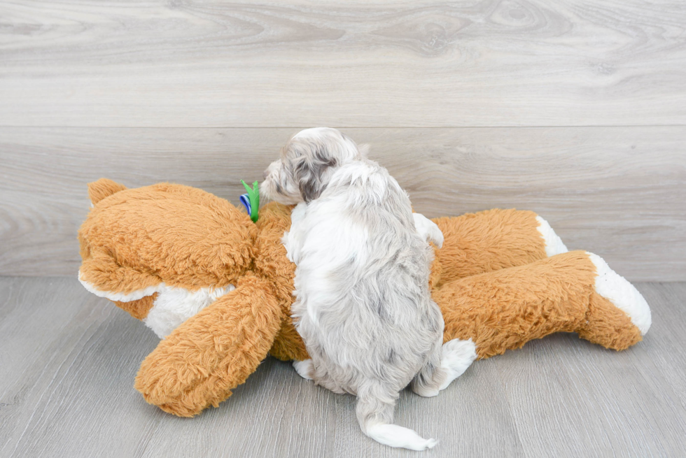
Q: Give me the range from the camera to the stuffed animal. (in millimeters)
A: 770
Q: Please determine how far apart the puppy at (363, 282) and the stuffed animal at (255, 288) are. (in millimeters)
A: 135
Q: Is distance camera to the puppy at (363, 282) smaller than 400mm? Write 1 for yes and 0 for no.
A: 0
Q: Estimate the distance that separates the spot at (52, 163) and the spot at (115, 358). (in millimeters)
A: 298
